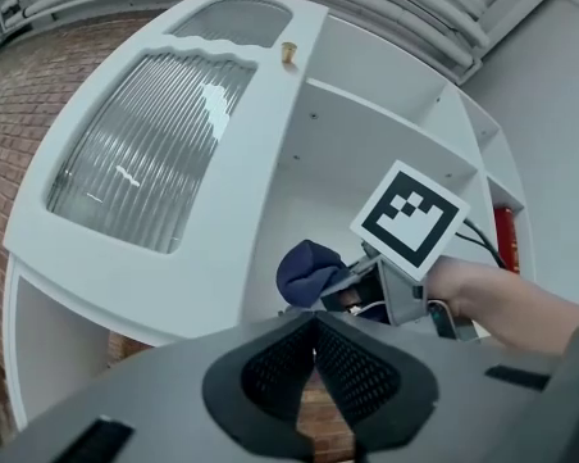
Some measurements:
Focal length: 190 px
**What distance separates pixel <150, 260> from the camera?**
I'd estimate 13.8 cm.

**Where along the depth axis is the cloth at <311, 272>, counting from the camera?**
The camera is 18.4 cm from the cloth at <311, 272>.

**depth check: pixel <317, 131> vs pixel <201, 104>, which is farther**
pixel <317, 131>

**Farther one, pixel <228, 278> or pixel <329, 76>?**
I'd go with pixel <329, 76>.

**Tell me the distance between pixel <317, 131> and the cloth at <311, 272>.**
It comes to 25.3 cm.

